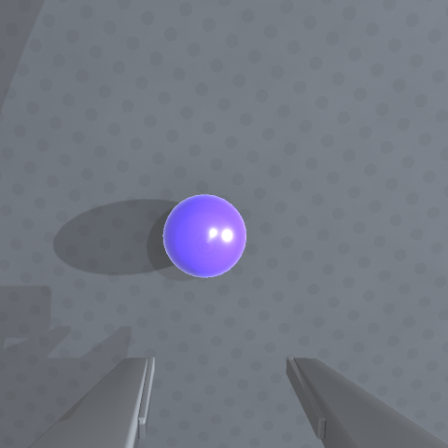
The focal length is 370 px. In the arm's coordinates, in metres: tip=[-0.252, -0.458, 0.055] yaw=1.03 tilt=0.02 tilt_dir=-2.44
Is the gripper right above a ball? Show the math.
Ball: at (204, 235)
Where the gripper would land: (204, 253)
Error right in the picture ~ 0.001 m
Error up in the picture ~ 0.011 m
Picture right, in the arm's axes = (cos(yaw), sin(yaw)) = (cos(1.03), sin(1.03)) = (0.515, 0.857)
Picture up, in the arm's axes = (-sin(yaw), cos(yaw)) = (-0.857, 0.515)
Move = error right * picture right + error up * picture up = 0.001 * (0.515, 0.857) + 0.011 * (-0.857, 0.515) = (-0.009, 0.007) m
Target = tip + move = (-0.252, -0.458) + (-0.009, 0.007) = (-0.261, -0.451) m
Length of the move = sqrt((-0.009)**2 + 0.007**2) = 0.011 m
Lined up (within 0.02 m)? 0.011 < 0.02, so yes
